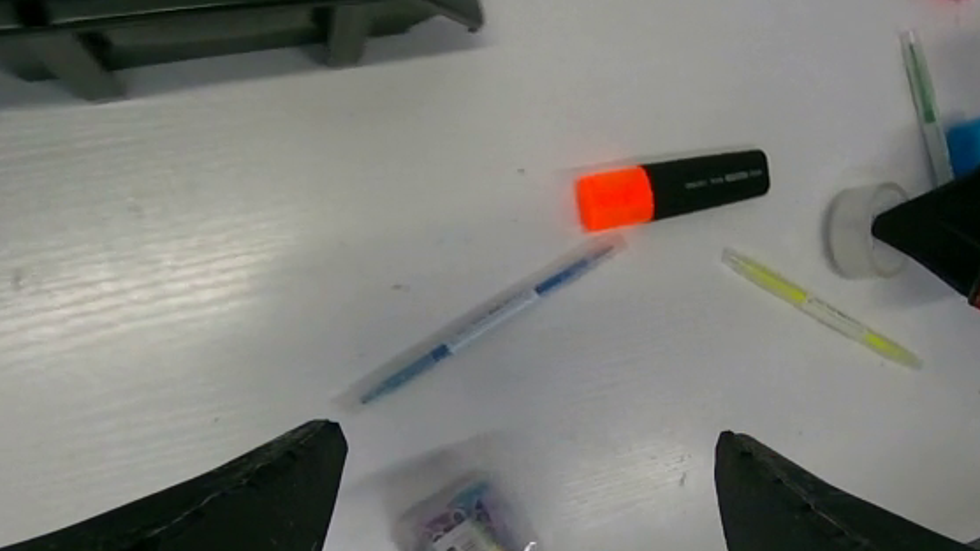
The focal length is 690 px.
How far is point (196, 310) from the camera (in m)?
0.280
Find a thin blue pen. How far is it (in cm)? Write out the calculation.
Location: (500, 310)
Endpoints: (363, 394), (618, 239)
Apparent size = √((618 - 363)² + (394 - 239)²) = 298 px
Actual size ≈ 14.2 cm
Depth = focal length · actual size / apparent size = 690 · 14.2 / 298 = 32.9 cm
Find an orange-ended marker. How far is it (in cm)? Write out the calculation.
Location: (680, 187)
Endpoints: (668, 162), (679, 216)
Apparent size = √((679 - 668)² + (216 - 162)²) = 55 px
Actual size ≈ 2.6 cm
Depth = focal length · actual size / apparent size = 690 · 2.6 / 55 = 32.6 cm
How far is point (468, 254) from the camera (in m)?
0.316
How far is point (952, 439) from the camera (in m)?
0.437
